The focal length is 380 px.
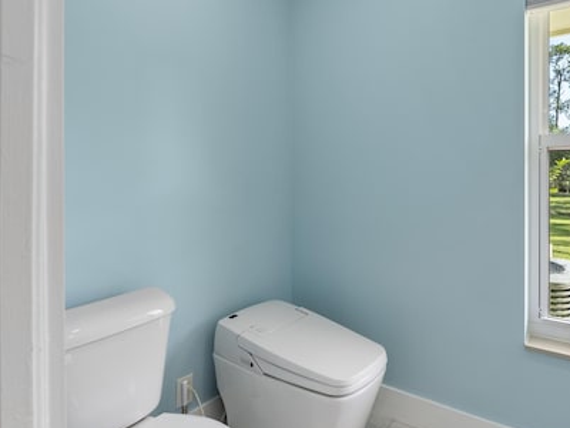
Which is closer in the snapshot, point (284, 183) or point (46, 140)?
point (46, 140)

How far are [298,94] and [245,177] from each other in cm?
55

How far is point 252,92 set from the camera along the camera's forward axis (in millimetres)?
1838

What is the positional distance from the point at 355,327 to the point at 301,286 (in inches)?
14.4

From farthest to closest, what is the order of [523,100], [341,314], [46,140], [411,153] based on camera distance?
[341,314]
[411,153]
[523,100]
[46,140]

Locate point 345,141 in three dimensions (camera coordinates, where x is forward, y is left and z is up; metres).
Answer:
(1.82, -0.30, 0.36)

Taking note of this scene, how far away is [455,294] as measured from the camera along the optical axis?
1.54 meters

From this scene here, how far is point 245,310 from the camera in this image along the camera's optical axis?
1.77 metres

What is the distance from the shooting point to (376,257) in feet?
5.78

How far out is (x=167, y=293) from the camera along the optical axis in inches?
62.5

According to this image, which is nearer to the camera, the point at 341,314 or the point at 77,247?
the point at 77,247

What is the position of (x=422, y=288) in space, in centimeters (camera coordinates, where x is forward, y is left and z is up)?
(163, -61, -33)

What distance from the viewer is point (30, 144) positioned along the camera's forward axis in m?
0.36

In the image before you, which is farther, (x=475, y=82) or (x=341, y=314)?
(x=341, y=314)

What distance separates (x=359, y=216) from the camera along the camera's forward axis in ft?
5.92

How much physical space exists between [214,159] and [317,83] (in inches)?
26.1

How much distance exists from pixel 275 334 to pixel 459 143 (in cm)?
106

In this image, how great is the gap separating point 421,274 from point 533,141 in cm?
72

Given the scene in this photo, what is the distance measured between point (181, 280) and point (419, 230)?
3.35 feet

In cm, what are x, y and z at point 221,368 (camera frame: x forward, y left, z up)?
(164, 24, -61)

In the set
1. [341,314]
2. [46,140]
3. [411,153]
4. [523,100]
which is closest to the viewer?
[46,140]

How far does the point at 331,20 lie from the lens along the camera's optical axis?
182 cm

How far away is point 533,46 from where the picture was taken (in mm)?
1329
